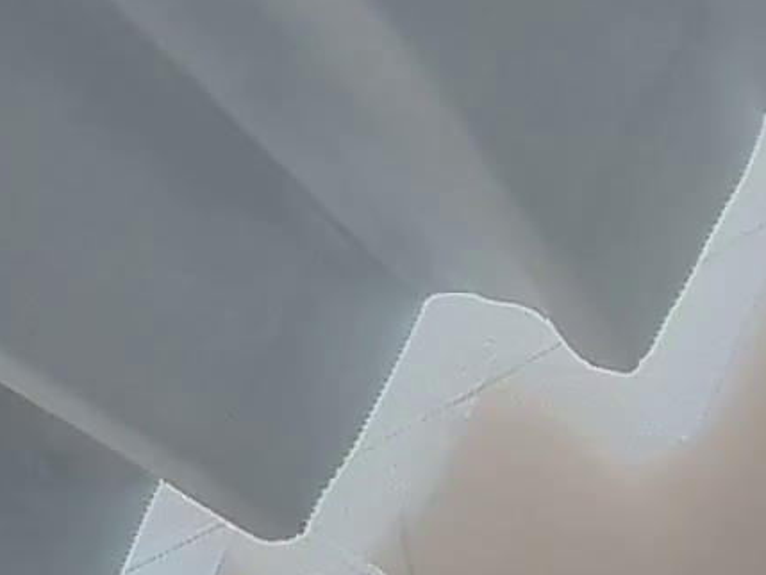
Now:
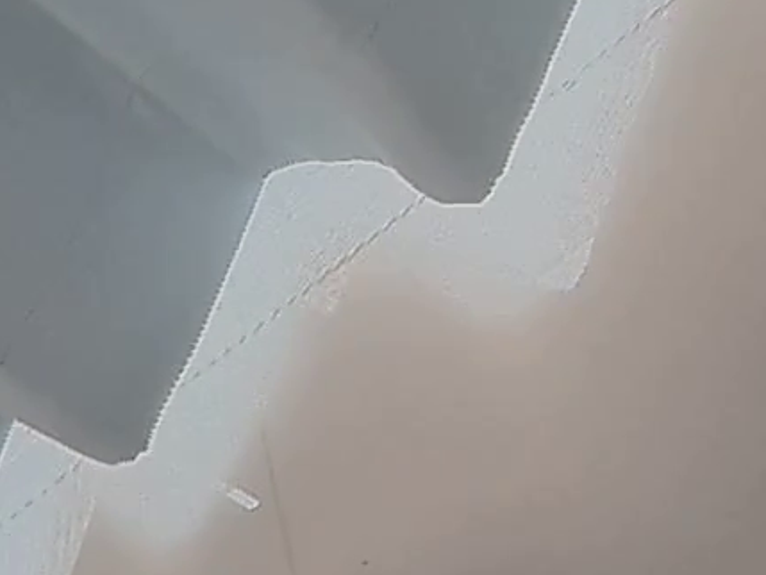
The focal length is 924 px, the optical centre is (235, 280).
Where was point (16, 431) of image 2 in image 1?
[164, 490]
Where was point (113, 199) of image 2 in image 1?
[295, 309]
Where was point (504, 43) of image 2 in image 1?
[663, 224]
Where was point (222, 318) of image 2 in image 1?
[369, 413]
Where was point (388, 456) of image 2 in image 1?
[517, 564]
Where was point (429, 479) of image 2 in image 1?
out of view
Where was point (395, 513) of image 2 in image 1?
out of view
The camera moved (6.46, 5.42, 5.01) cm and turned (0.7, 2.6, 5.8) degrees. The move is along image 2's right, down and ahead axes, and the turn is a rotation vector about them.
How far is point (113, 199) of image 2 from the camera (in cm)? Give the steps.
Same point in image 1: (295, 309)
Lens distortion: small
With the camera's turn undone = (295, 309) rotated by (-0.7, -2.6, -5.8) degrees = (256, 316)
Parallax in x = 256 - 113 = 143 px
Pixels from centre = 256 - 235 = 21 px
Depth = (focal length * move right - pixels from centre * move ahead) / parallax = (924 * 6.46 - 21 * 5.01) / 143 = (5969.04 - 105.21) / 143 = 5863.83 / 143 = 41.0 cm
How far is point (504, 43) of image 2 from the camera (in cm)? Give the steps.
Same point in image 1: (663, 224)
Lens distortion: too large to triangulate
Estimated depth ~ 34.8 cm
